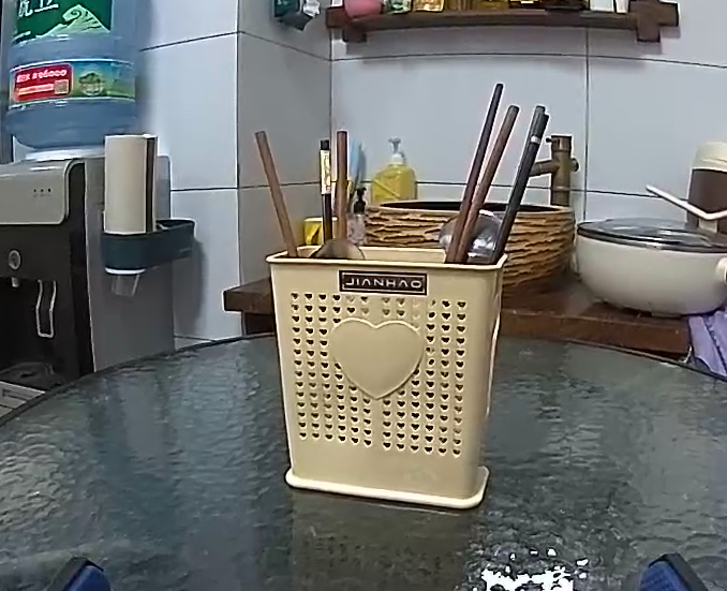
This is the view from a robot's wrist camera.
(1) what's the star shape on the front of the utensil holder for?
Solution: The raised shape on the front of the holder is a heart, not a star, and it looks decorative.
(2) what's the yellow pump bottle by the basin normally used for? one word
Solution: washing
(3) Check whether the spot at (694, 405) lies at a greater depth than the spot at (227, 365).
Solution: no
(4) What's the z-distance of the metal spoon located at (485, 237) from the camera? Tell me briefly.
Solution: The camera sees the metal spoon located at (485, 237) at a depth of 0.442 meters.
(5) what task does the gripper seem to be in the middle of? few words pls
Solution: handling utensils in a holder
